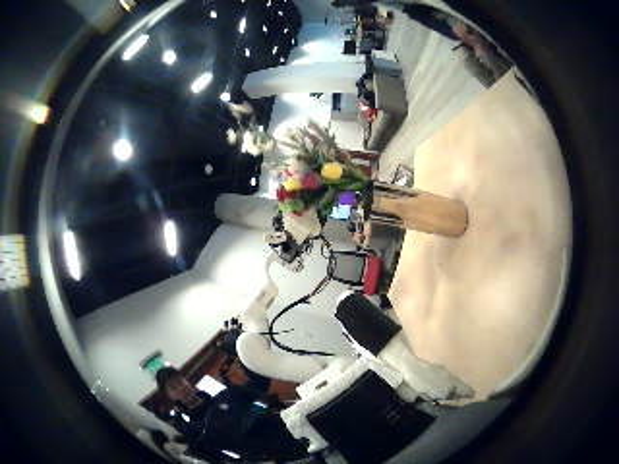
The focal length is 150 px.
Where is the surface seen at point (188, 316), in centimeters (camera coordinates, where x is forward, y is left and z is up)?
(146.5, 160.0, -120.6)

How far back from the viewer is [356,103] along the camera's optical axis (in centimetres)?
303.7

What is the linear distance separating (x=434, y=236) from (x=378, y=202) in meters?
0.31

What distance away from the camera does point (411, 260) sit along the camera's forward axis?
1.727 ft

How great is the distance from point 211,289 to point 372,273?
101.38 inches

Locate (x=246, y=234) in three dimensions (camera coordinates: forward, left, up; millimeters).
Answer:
(3265, 1352, -145)

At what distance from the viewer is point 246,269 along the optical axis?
256.7cm

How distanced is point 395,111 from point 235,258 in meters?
4.13

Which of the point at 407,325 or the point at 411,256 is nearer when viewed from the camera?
the point at 407,325

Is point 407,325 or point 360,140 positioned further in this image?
point 360,140

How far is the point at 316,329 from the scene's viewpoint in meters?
1.77

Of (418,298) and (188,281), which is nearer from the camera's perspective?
(418,298)

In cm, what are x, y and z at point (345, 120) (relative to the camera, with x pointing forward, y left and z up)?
(367.4, -121.5, 324.0)

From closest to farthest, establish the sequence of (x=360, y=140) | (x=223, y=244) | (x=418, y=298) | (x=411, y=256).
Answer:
(x=418, y=298)
(x=411, y=256)
(x=223, y=244)
(x=360, y=140)

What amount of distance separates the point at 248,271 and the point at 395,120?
4.03m

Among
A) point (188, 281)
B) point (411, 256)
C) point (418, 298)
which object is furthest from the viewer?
point (188, 281)

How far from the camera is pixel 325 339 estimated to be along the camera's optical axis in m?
1.63

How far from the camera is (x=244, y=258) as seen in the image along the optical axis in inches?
109.27

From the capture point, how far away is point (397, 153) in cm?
233.1

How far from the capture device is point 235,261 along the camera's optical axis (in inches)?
106.85

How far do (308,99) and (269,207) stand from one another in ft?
13.00

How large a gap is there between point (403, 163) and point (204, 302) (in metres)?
3.96

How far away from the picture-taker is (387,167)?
288.4cm
